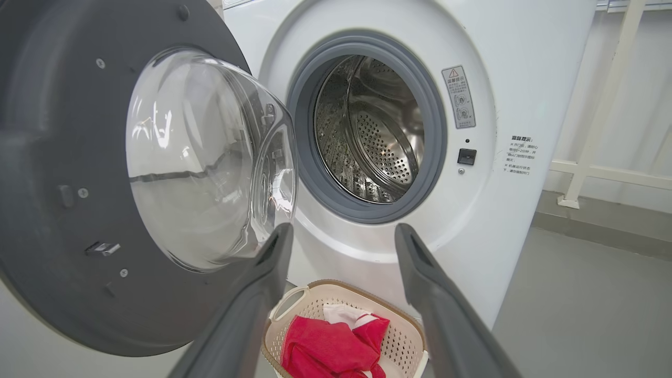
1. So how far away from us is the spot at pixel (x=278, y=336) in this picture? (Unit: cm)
50.3 centimetres.
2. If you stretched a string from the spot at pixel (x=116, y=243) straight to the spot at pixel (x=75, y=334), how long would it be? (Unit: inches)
3.0 inches.
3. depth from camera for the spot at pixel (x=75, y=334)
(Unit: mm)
190 millimetres.
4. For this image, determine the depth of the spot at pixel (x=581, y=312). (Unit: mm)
643 millimetres.
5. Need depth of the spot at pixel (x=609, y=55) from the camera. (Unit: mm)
793 millimetres.
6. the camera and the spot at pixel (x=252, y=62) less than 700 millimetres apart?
Yep.
